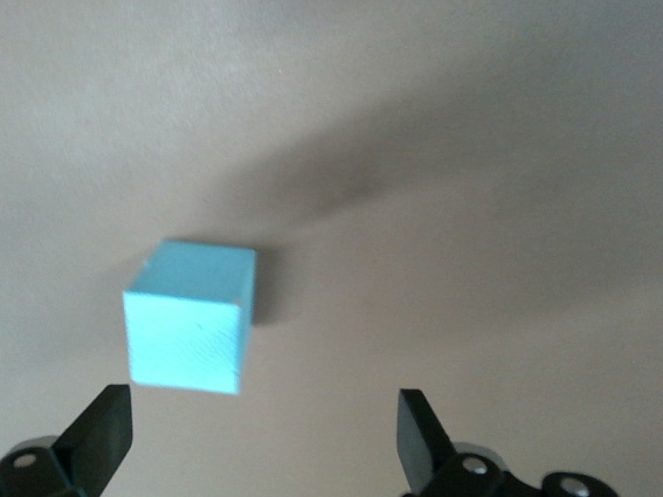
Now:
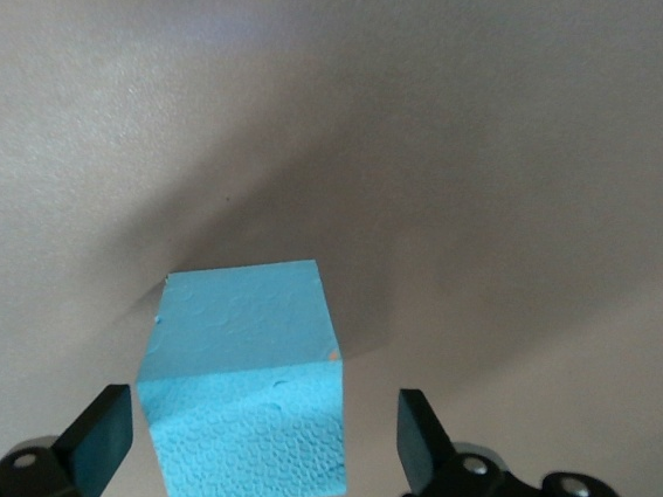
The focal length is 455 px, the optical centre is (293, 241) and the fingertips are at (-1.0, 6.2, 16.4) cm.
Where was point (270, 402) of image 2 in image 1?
[197, 323]
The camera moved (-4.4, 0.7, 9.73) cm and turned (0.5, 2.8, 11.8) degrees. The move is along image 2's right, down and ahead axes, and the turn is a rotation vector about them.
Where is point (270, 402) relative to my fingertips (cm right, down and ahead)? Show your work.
Same point in image 1: (197, 323)
Lens distortion: small
With the camera's turn undone = (197, 323) rotated by (-0.5, -2.8, -11.8) degrees = (193, 348)
Shift in x = 193 - 270 = -77 px
Pixels from centre = 193 - 293 = -100 px
Depth = (focal length * move right - pixels from centre * move ahead) / shift = (455 * (-4.4) - (-100) * 9.73) / (-77) = (-2002 - (-973)) / (-77) = -1029 / (-77) = 13.4 cm
Right of the camera = (x - centre x) * depth / focal length = (270 - 293) * 13.4 / 455 = -0.7 cm
Down from the camera = (y - centre y) * depth / focal length = (402 - 241) * 13.4 / 455 = 4.7 cm
From the fingertips = (right, down, depth) - fingertips = (-0.7, 4.7, 13.4) - (-1.0, 6.2, 16.4) = (0.3, -1.5, -3.0) cm
Would the fingertips close on that exact spot? maybe
